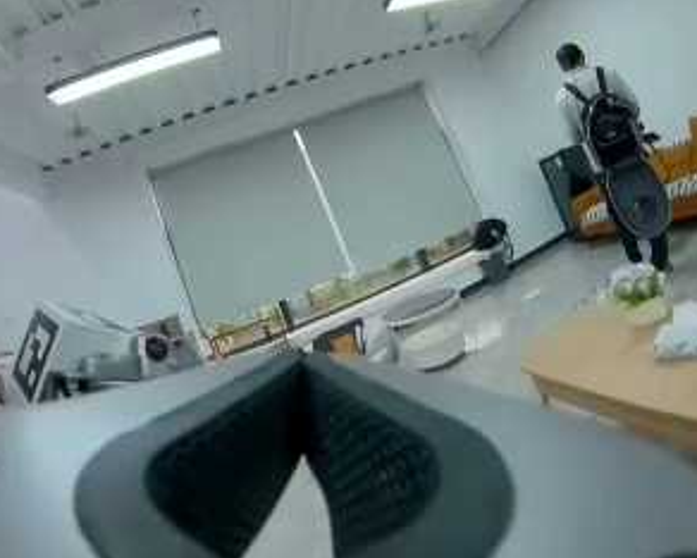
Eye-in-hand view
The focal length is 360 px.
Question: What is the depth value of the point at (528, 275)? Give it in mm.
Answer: 3761 millimeters

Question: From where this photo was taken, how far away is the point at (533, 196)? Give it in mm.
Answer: 4355 millimeters

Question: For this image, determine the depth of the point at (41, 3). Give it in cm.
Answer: 117.2 centimeters

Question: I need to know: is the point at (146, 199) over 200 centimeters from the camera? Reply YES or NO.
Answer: YES

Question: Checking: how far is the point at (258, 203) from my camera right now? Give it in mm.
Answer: 3822 millimeters

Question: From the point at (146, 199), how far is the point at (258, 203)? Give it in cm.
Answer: 122.7 centimeters

